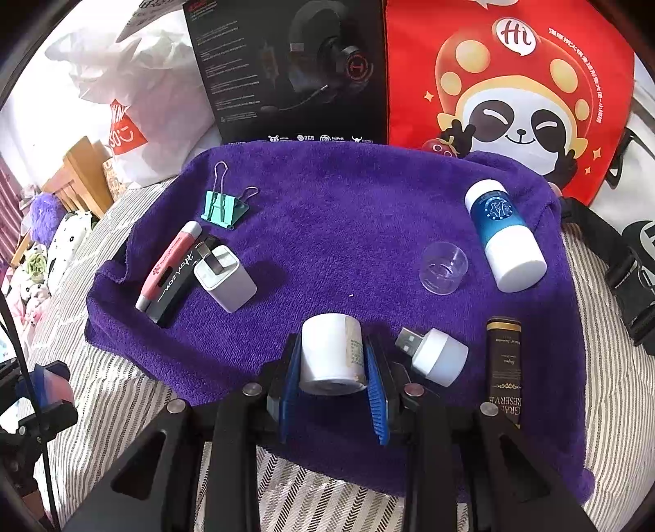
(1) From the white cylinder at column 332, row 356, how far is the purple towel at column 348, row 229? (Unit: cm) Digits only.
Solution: 10.2
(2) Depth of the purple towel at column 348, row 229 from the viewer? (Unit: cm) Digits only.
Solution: 17.7
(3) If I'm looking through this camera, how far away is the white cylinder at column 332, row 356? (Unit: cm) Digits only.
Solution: 10.0
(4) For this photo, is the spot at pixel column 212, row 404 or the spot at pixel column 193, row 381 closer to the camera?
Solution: spot at pixel column 212, row 404
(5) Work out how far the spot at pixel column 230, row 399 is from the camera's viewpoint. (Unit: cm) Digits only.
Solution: 7.0
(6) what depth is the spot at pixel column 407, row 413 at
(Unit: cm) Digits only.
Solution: 7.0
